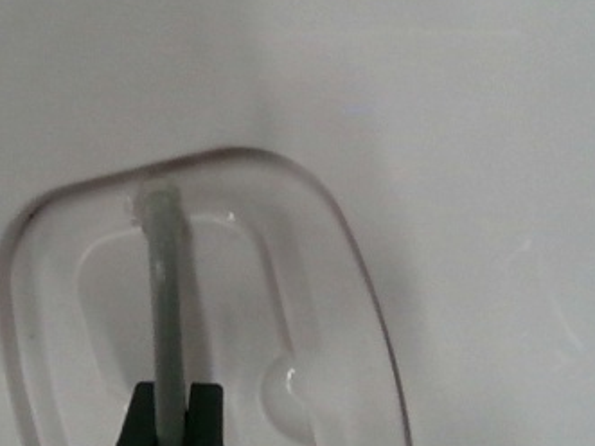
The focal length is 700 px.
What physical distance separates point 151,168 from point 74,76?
0.028 meters

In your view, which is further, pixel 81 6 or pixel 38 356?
pixel 38 356

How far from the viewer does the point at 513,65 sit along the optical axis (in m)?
0.147

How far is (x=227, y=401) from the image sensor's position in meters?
0.174

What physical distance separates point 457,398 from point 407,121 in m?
0.063

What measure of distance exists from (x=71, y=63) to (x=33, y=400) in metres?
0.087

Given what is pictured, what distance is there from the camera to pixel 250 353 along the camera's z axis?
171 mm

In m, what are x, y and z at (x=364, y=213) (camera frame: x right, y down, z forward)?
(0.014, -0.002, 0.157)

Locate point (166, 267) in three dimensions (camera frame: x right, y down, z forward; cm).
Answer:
(-3.1, 1.0, 16.3)

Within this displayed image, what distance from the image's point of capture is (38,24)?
0.151 m

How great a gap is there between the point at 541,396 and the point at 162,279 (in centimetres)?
8.8

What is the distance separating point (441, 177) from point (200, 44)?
5.9 centimetres

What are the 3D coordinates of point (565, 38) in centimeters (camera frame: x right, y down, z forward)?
(5.4, -3.7, 14.5)

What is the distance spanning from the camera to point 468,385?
0.527 feet

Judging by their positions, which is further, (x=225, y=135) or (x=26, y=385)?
(x=26, y=385)

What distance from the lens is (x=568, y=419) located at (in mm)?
160

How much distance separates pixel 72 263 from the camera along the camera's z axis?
0.170 m

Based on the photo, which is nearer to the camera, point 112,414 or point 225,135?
point 225,135

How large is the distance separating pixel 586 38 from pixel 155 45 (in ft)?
0.294

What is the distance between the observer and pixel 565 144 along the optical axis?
0.488 ft

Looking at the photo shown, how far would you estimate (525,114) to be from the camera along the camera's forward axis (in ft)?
0.486
